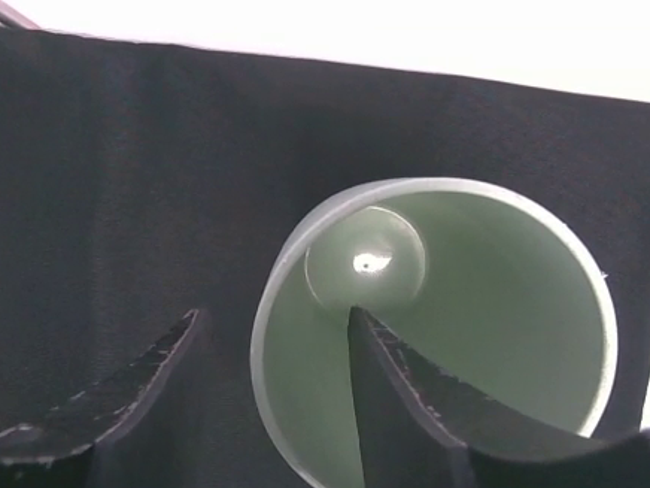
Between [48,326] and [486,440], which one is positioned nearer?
[486,440]

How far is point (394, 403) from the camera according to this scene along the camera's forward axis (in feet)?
0.31

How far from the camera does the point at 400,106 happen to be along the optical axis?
0.22 meters

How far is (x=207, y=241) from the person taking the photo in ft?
0.72

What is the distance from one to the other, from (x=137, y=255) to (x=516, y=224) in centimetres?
14.2

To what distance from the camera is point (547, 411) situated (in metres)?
0.14

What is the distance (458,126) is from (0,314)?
7.50 inches

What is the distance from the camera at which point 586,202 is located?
0.23 meters

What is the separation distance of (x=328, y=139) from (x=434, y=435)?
6.27 inches

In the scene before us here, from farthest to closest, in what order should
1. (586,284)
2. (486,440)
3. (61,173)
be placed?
1. (61,173)
2. (586,284)
3. (486,440)

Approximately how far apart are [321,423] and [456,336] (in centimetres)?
6.3

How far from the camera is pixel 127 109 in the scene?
0.690 feet

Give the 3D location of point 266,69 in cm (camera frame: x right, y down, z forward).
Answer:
(-2.2, -6.4, 21.2)

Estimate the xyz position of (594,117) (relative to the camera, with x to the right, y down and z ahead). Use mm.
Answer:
(100, -47, 224)

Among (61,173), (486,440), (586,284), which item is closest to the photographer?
(486,440)

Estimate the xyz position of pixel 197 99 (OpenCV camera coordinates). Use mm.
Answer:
(-47, -53, 212)

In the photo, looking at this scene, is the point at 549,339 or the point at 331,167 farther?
the point at 331,167

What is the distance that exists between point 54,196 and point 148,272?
45 mm

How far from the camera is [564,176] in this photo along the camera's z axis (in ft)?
0.74

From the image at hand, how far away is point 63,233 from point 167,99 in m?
0.07

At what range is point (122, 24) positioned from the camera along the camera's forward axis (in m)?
0.21

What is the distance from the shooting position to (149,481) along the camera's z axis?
0.277 feet
